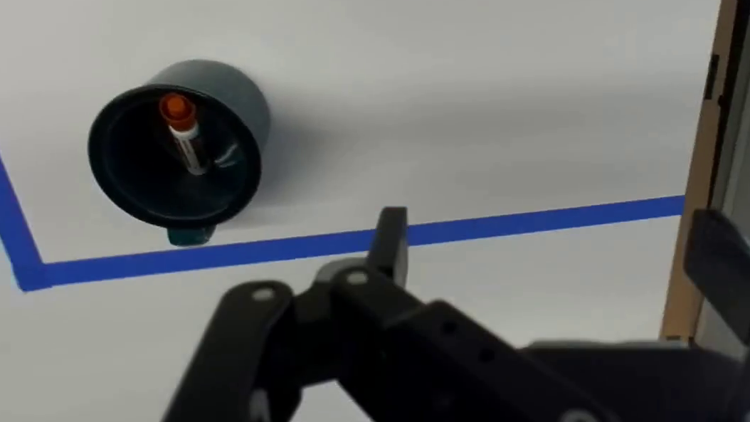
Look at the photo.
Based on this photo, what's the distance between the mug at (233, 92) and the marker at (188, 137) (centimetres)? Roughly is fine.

It comes to 4 centimetres.

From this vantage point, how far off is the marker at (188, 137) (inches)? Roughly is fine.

Somewhere near 14 inches.

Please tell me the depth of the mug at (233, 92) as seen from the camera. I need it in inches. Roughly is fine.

Around 14 inches.

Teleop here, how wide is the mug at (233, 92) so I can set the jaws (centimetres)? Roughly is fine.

Something like 13 centimetres.

